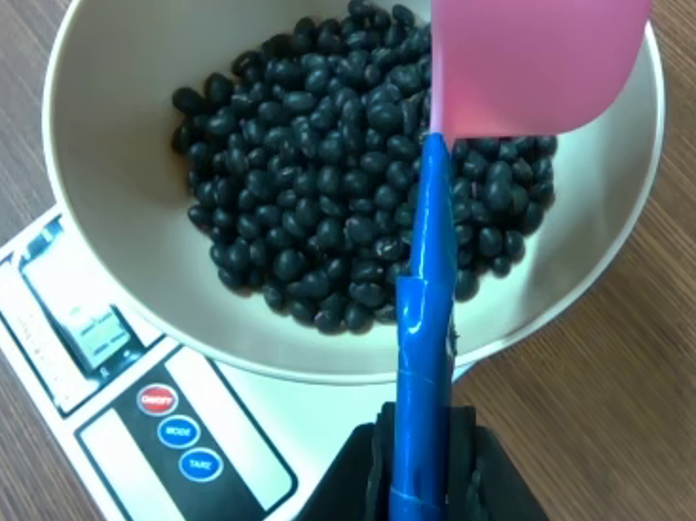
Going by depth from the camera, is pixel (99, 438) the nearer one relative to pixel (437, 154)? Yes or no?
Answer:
no
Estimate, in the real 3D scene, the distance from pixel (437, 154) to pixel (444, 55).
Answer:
distance from pixel (437, 154) to pixel (444, 55) is roughly 0.7 inches
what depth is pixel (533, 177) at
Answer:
Pixel (533, 177) appears at a camera distance of 8.2 inches.
